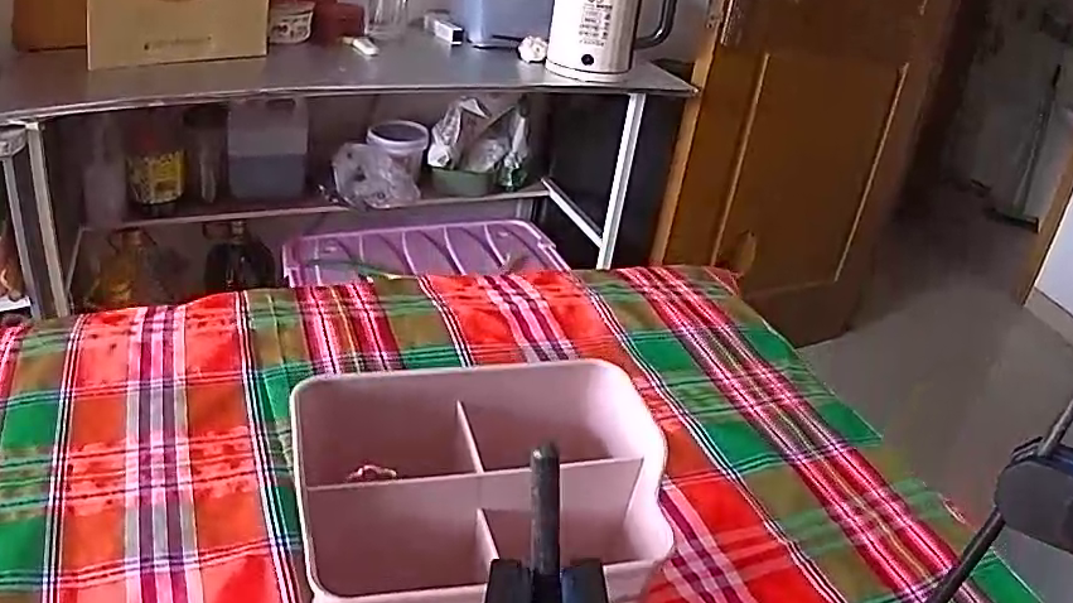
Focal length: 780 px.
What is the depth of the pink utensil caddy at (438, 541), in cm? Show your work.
Real span ≈ 15.1 cm
Edges: (307, 557), (662, 514)
Span in pixels = √((662 − 307)² + (557 − 514)²) = 358 px
Depth = focal length × real span / span in pixels = 780 × 15.1 / 358 = 32.9 cm
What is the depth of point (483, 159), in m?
1.571
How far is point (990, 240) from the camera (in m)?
3.183
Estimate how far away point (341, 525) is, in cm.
29.9
